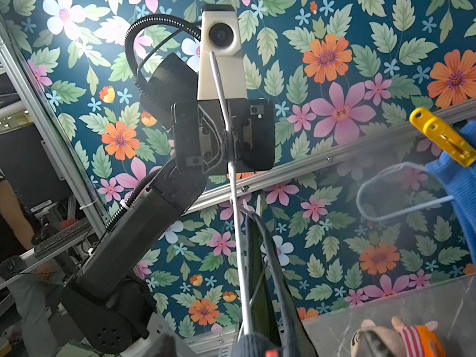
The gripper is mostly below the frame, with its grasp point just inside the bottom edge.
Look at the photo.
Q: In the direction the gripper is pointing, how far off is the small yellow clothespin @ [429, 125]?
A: 13.2 cm
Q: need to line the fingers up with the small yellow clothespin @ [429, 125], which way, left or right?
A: right
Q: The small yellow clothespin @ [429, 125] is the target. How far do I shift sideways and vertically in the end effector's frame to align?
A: right by 10.9 cm, up by 2.2 cm
